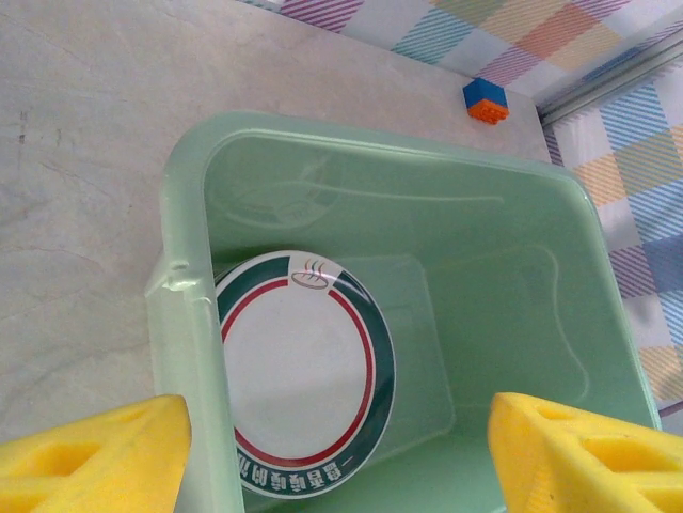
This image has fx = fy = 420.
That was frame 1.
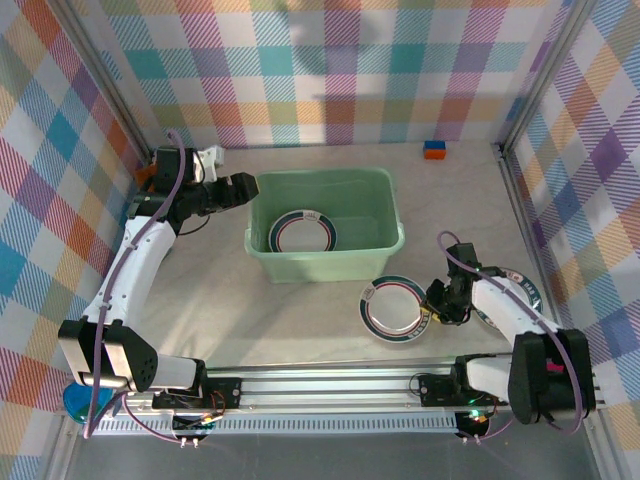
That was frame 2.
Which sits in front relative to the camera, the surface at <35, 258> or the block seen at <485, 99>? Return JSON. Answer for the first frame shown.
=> {"value": "surface at <35, 258>"}
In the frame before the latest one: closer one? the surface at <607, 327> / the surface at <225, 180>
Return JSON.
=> {"value": "surface at <225, 180>"}
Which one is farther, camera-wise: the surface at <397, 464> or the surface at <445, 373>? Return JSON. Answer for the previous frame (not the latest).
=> {"value": "surface at <445, 373>"}
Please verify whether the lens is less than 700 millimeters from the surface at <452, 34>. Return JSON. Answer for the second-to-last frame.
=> {"value": true}
